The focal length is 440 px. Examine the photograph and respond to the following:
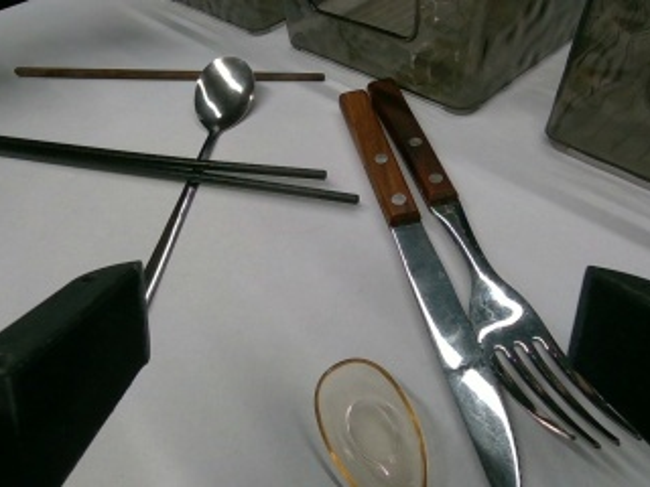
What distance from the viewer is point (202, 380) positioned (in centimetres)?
15.0

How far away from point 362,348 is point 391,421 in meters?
0.03

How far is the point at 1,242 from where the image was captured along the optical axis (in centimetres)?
21.1

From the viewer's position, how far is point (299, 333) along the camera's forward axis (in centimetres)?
15.7

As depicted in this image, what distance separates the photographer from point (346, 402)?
139 millimetres

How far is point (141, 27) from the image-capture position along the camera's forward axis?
1.206 feet

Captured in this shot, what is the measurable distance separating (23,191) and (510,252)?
9.73 inches

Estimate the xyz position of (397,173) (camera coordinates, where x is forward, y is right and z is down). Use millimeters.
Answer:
(193, 31, -30)

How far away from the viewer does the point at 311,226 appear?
191mm

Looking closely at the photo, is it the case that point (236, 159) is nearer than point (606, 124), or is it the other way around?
point (606, 124)

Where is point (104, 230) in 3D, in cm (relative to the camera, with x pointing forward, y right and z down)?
(20.7, -10.5, -0.6)

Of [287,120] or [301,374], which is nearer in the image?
[301,374]

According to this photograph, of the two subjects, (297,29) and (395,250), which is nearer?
(395,250)

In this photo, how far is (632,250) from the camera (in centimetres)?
16.3

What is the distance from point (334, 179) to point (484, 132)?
7.8 cm

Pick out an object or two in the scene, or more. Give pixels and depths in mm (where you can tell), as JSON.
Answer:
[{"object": "small glass spoon", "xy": [370, 421]}, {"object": "fork", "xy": [494, 295], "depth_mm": 156}]

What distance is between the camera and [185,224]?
0.20 m

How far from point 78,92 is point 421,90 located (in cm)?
23.7
